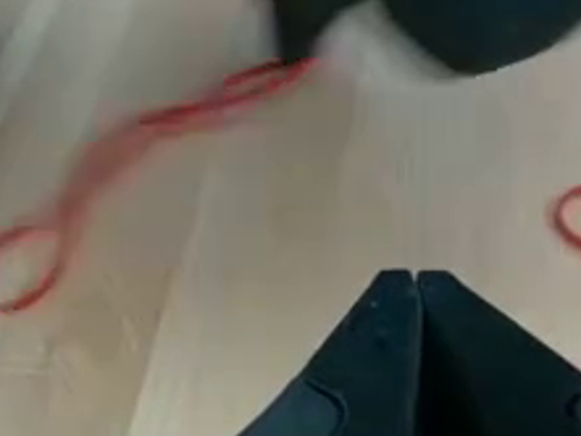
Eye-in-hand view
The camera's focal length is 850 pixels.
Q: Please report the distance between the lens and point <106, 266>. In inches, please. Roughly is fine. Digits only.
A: 11
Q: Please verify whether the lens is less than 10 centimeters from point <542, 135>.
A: No
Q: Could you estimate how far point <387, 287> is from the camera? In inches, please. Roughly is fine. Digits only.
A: 4
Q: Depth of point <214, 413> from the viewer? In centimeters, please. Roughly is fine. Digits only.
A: 25
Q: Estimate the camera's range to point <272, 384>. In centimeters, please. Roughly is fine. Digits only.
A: 25
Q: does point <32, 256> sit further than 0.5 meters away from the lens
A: No
